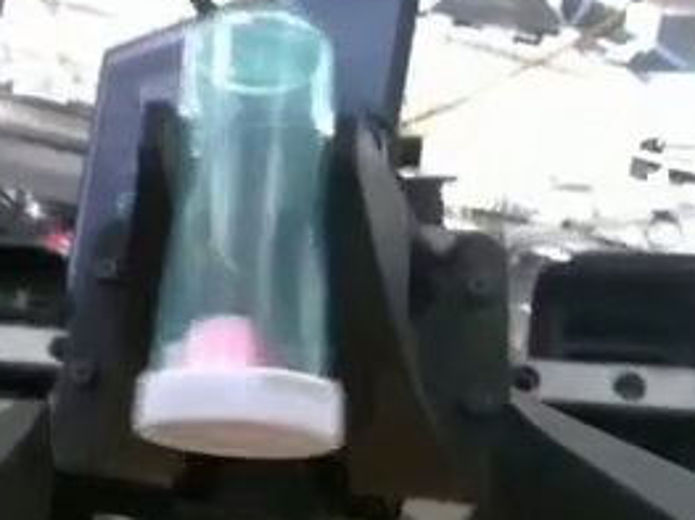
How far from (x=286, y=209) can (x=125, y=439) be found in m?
0.07

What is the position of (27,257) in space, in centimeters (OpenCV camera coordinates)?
(-7.9, -0.1, 20.1)

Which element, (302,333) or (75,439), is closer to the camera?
(302,333)

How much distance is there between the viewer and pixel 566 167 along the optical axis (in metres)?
4.72

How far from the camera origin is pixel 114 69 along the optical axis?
1.23 m

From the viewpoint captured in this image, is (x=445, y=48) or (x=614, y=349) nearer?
(x=614, y=349)

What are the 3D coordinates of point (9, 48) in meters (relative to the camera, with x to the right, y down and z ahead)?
(-1.710, -1.076, 4.121)

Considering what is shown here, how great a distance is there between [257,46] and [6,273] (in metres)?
0.11

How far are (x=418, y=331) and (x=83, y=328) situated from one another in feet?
0.23

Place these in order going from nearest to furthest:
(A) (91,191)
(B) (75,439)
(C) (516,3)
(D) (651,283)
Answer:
(B) (75,439), (D) (651,283), (A) (91,191), (C) (516,3)

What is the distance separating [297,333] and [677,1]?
457.3 cm

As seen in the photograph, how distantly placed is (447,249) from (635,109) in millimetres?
4798

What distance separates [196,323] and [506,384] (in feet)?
0.27

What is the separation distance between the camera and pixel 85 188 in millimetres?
1248

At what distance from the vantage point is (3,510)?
0.08 metres

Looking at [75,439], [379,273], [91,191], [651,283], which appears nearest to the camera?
[379,273]

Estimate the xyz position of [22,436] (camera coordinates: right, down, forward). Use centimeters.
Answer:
(-3.5, 1.9, 8.6)

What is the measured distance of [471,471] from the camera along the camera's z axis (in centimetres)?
16.4

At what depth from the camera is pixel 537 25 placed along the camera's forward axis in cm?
404.5

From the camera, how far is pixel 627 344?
207 millimetres

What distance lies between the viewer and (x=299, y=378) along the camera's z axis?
10.7 centimetres

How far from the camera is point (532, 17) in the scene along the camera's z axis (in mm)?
4004

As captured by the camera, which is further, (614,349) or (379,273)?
(614,349)
